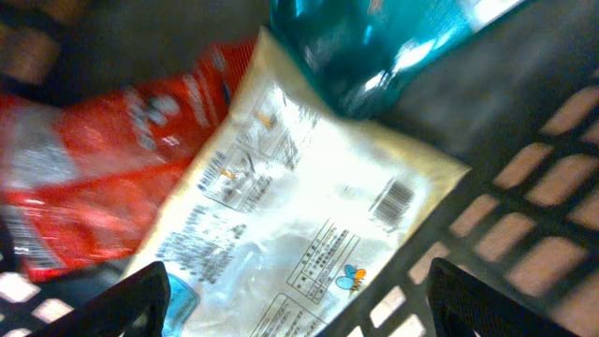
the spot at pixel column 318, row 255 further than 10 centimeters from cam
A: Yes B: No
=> A
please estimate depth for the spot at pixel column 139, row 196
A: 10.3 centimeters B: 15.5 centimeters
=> B
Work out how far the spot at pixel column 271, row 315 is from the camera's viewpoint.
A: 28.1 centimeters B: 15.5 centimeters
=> B
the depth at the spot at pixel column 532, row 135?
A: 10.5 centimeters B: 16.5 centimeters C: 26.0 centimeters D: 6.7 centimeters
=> B
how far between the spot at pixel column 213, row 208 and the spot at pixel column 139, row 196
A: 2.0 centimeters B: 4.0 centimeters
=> B
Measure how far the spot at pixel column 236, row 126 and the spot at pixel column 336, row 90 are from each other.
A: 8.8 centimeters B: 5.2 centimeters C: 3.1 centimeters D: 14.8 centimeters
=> B
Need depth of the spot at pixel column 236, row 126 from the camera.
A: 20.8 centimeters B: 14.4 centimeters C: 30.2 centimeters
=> B
